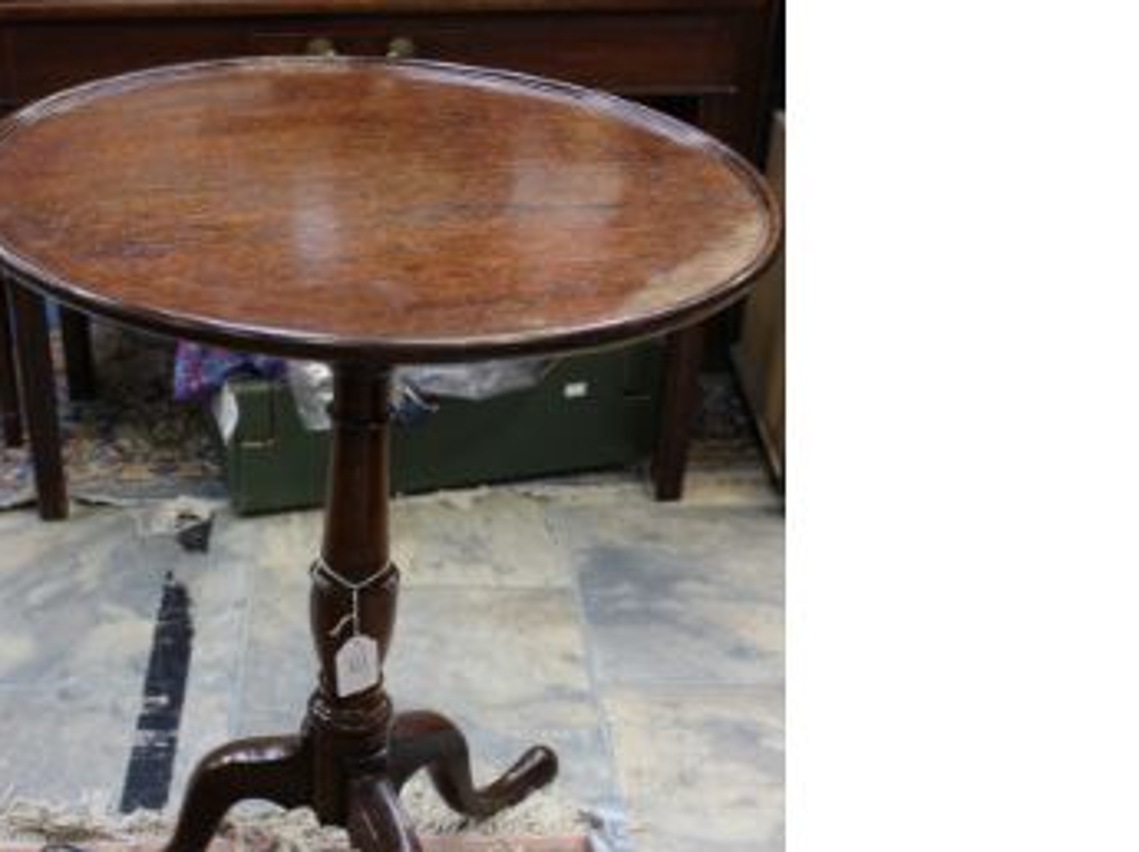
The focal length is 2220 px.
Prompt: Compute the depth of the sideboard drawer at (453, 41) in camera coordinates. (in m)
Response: about 2.311m

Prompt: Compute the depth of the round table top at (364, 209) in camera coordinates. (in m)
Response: about 1.676m

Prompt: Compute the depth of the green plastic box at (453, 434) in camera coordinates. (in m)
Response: about 2.611m

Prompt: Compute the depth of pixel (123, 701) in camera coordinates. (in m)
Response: about 2.269m

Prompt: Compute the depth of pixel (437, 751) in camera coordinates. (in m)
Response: about 2.011m

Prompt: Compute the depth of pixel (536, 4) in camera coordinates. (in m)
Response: about 2.287m

